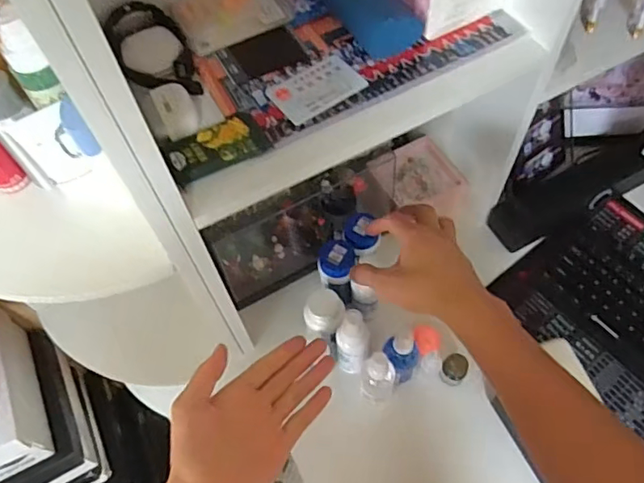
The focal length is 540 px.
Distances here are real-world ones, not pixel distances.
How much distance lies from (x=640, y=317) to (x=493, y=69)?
1.297ft

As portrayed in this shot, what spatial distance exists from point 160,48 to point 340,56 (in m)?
0.177

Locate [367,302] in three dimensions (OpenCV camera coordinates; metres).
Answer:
(0.057, 0.076, 0.686)

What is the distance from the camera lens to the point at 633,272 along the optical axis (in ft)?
2.376

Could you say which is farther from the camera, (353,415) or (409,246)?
(353,415)

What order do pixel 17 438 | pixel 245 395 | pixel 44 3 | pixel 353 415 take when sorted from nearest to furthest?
pixel 44 3 < pixel 245 395 < pixel 353 415 < pixel 17 438

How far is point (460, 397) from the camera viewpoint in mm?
693

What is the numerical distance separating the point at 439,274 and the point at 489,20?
27.6cm

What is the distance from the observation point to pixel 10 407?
0.776 metres

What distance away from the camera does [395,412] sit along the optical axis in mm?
686

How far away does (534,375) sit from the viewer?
40.7cm

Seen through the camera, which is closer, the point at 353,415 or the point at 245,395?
the point at 245,395

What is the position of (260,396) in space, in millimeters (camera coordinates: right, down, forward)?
(-55, 139, 489)

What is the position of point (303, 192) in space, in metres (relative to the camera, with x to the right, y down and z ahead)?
(-0.026, -0.070, 0.753)

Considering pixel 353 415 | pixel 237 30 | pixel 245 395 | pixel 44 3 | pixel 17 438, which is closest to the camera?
pixel 44 3

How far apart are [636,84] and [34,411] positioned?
105.7 cm

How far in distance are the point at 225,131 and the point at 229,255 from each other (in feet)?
0.870

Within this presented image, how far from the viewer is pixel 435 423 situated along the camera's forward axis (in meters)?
0.688

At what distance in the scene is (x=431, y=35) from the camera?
530 millimetres

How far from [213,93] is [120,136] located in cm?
19.3

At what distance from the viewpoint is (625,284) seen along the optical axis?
71.8 cm

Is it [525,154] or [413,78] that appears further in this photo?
[525,154]

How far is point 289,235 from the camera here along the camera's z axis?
757 millimetres
